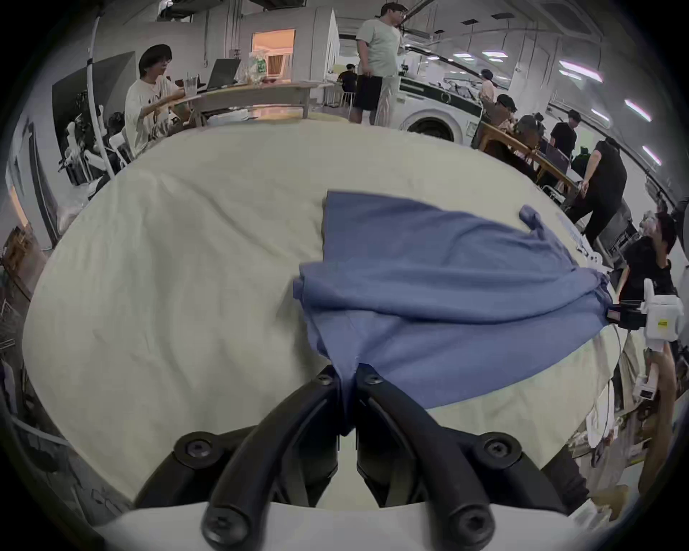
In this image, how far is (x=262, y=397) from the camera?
132 millimetres

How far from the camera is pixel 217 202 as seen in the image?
25.6 centimetres

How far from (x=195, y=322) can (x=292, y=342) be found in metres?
0.10

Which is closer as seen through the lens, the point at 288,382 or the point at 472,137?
the point at 288,382

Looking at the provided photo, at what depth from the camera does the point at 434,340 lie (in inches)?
6.44

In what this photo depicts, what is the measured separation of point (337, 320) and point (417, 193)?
0.957 ft

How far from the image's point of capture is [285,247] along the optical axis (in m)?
0.22

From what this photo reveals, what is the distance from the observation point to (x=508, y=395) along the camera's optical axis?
143 mm

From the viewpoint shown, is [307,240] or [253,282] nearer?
[253,282]

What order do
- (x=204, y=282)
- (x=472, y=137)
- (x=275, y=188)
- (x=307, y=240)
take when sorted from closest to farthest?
1. (x=204, y=282)
2. (x=307, y=240)
3. (x=275, y=188)
4. (x=472, y=137)

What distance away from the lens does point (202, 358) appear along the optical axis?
139 mm

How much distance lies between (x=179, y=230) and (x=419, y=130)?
54.07 inches

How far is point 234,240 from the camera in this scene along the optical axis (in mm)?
216

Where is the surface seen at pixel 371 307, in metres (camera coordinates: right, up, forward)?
(0.022, -0.025, 0.164)

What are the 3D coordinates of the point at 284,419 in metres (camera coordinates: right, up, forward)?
(-0.022, -0.053, 0.061)

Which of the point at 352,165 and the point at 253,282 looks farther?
the point at 352,165

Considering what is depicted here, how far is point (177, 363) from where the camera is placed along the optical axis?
0.13m

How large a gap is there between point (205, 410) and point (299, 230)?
0.692 ft

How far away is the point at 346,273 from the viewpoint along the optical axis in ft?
0.60

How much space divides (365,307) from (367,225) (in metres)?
0.12

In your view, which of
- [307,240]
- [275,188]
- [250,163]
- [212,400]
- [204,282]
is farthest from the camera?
[250,163]

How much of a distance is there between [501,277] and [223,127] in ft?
3.29

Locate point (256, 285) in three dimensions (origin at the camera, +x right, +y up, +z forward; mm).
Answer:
(-86, -9, 188)
